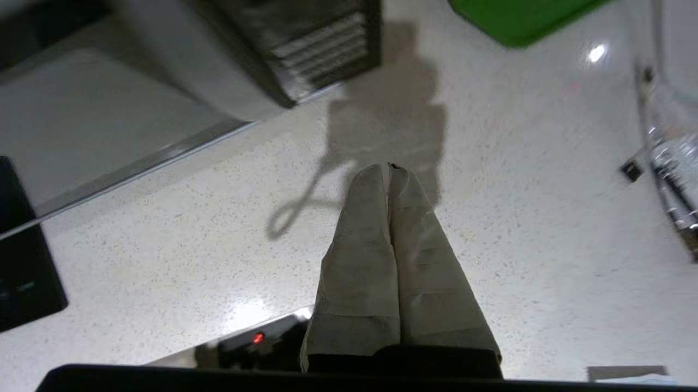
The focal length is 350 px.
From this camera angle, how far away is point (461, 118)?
37.2 cm

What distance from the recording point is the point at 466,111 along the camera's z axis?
37.1 cm

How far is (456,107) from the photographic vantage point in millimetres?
371

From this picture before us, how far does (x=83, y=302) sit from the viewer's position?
0.430m

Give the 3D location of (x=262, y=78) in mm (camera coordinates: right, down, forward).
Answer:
(-60, -80, 238)

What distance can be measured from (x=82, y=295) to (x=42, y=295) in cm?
5.3

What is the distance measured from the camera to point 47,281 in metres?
0.432

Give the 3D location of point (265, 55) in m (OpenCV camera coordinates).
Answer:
(-0.054, -0.090, 0.224)

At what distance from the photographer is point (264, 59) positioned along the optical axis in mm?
229

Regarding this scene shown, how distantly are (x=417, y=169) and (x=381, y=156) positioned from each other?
4.0 centimetres

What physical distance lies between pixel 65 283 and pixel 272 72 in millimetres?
397

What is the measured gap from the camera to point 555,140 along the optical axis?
36.9cm

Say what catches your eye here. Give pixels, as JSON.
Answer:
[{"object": "button panel", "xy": [322, 43]}]

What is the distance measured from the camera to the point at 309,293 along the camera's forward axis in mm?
395
